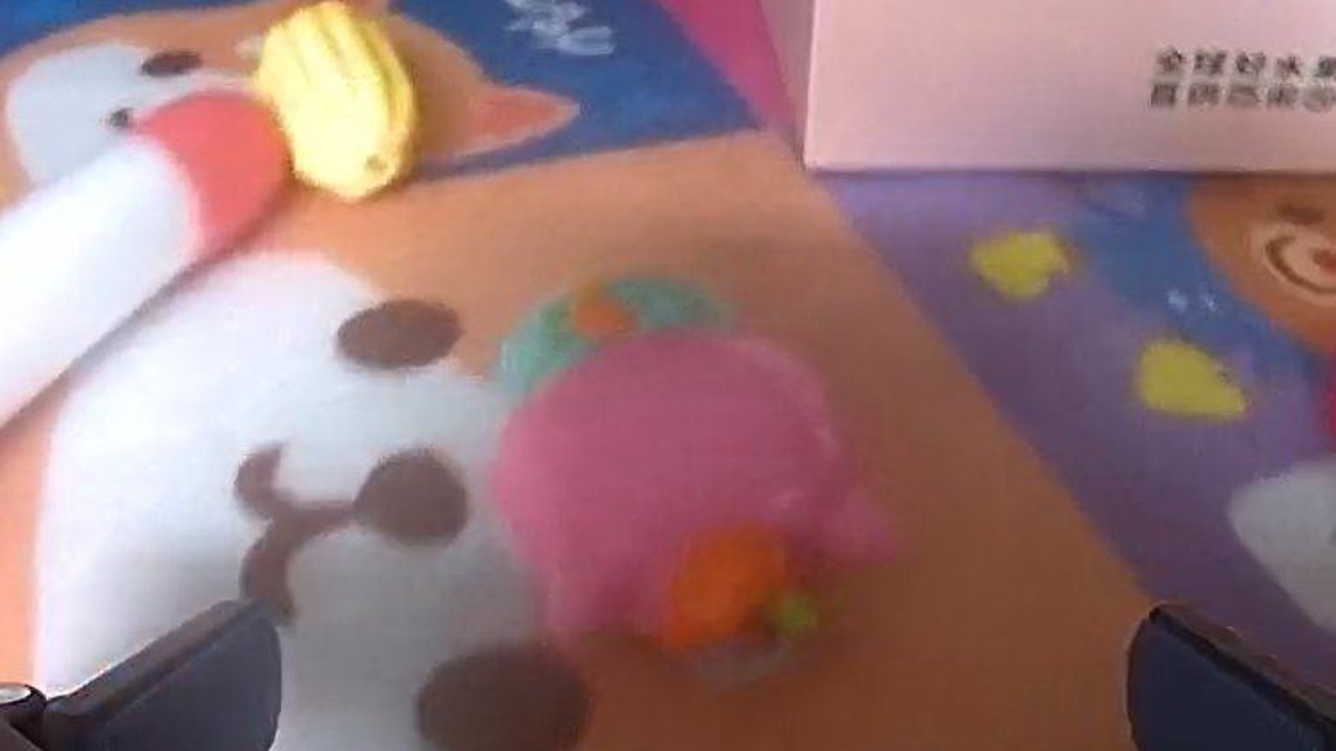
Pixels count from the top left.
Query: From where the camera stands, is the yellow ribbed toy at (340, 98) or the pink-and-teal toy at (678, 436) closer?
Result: The pink-and-teal toy.
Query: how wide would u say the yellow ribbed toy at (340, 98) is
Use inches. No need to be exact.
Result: ~1in.
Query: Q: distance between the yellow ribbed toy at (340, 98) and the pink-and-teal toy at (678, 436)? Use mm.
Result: ~126mm.
